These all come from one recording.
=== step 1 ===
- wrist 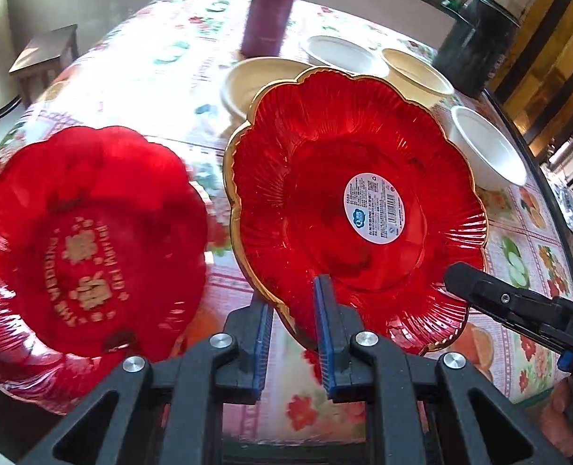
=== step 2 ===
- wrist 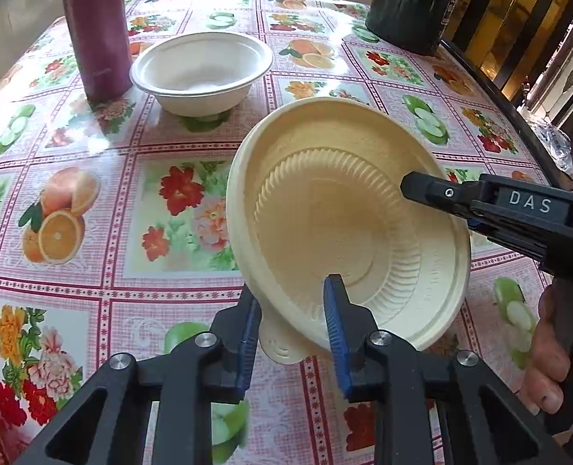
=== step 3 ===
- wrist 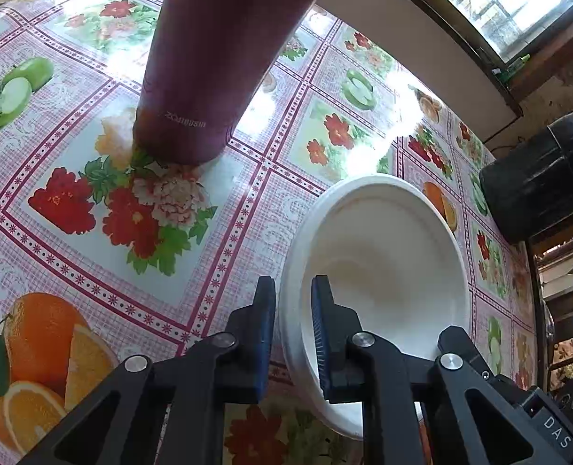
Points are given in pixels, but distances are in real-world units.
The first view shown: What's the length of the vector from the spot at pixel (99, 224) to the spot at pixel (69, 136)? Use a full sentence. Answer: The Euclidean distance from the spot at pixel (99, 224) to the spot at pixel (69, 136) measures 76 millimetres.
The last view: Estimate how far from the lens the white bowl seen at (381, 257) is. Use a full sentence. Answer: Measured from the camera, the white bowl seen at (381, 257) is 168 millimetres away.
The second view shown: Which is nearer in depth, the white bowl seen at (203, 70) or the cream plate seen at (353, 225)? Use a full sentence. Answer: Of the white bowl seen at (203, 70) and the cream plate seen at (353, 225), the camera is closer to the cream plate.
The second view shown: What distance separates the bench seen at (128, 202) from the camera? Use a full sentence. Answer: The z-distance from the camera to the bench seen at (128, 202) is 191 millimetres.
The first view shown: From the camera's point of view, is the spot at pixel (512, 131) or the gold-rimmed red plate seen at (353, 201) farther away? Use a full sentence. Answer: Of the gold-rimmed red plate seen at (353, 201) and the spot at pixel (512, 131), the more distant from the viewpoint is the spot at pixel (512, 131).
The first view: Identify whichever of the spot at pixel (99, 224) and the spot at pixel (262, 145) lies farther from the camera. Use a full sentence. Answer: Measured from the camera, the farther of the spot at pixel (99, 224) and the spot at pixel (262, 145) is the spot at pixel (99, 224).
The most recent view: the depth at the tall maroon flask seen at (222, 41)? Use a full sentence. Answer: The distance from the camera to the tall maroon flask seen at (222, 41) is 95 millimetres.
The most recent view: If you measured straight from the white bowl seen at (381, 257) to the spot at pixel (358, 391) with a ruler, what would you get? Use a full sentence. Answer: Measured in 3D, the distance from the white bowl seen at (381, 257) to the spot at pixel (358, 391) is 110 millimetres.
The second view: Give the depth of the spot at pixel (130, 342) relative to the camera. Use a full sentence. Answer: Seen from the camera, the spot at pixel (130, 342) lies at a depth of 147 millimetres.
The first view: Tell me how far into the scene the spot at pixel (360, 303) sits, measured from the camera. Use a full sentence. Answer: Measured from the camera, the spot at pixel (360, 303) is 147 millimetres away.
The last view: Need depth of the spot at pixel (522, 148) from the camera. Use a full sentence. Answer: Measured from the camera, the spot at pixel (522, 148) is 331 millimetres away.
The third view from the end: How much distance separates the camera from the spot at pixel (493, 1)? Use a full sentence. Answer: The spot at pixel (493, 1) appears at a camera distance of 335 millimetres.
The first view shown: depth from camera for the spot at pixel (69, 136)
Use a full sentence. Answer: The estimated depth of the spot at pixel (69, 136) from the camera is 173 millimetres.
